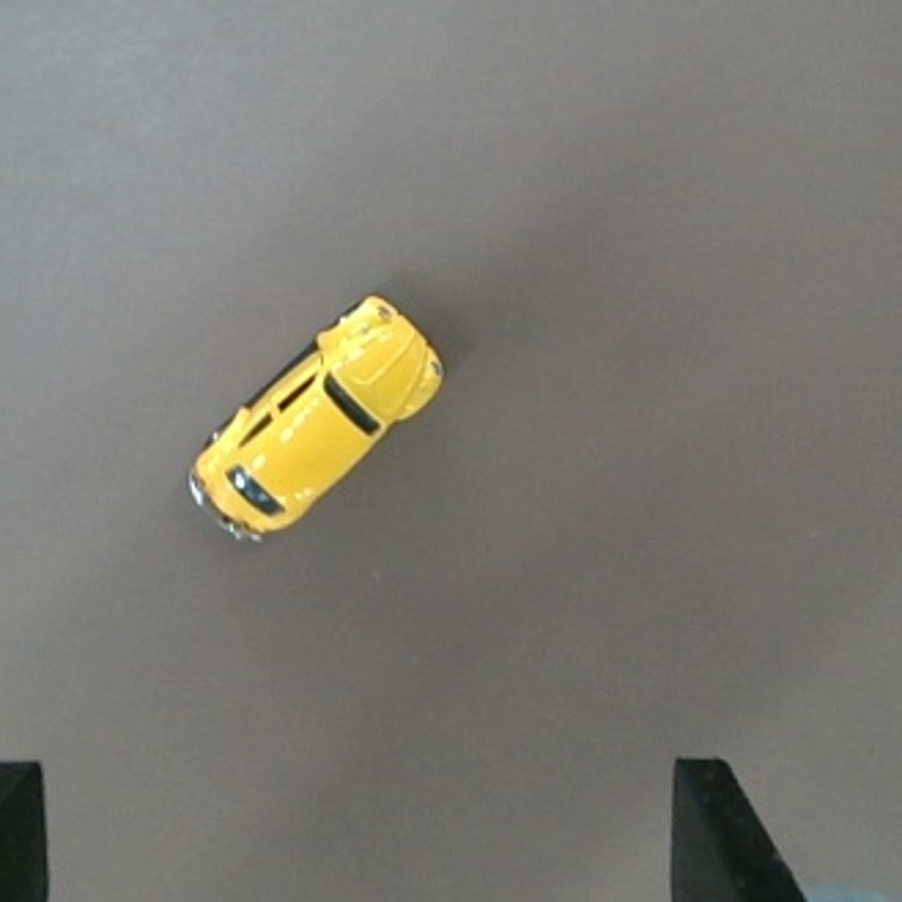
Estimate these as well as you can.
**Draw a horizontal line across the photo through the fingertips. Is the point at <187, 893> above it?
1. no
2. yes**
1

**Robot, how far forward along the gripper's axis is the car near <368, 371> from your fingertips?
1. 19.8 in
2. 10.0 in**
2

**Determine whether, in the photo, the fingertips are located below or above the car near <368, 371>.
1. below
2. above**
1

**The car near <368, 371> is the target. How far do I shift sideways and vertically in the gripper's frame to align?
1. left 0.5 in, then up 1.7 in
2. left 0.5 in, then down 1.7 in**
1

